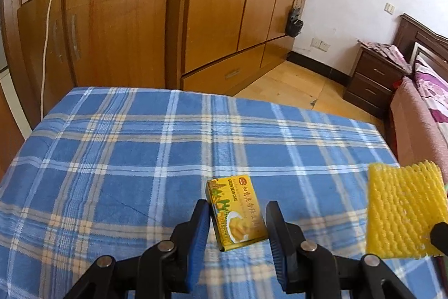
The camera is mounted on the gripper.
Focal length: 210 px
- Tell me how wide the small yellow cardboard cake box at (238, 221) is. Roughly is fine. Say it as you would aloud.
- Three centimetres.
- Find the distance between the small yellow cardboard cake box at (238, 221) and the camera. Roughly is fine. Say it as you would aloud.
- Eleven centimetres.
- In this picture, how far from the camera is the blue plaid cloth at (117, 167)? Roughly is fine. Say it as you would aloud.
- Nineteen centimetres.
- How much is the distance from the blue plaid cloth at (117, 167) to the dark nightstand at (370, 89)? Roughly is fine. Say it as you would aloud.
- One hundred eighty-five centimetres.
